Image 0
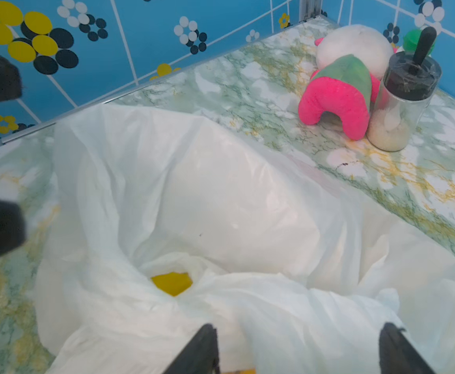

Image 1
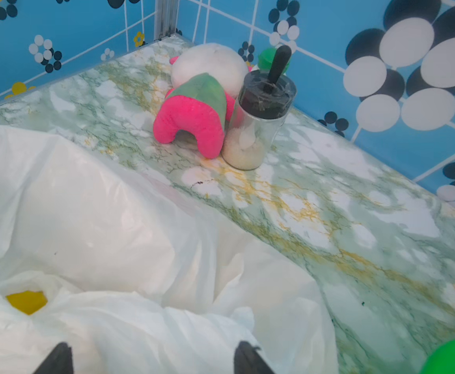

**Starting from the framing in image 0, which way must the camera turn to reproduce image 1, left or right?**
right

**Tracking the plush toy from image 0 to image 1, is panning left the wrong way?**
no

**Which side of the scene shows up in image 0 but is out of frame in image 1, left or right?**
left

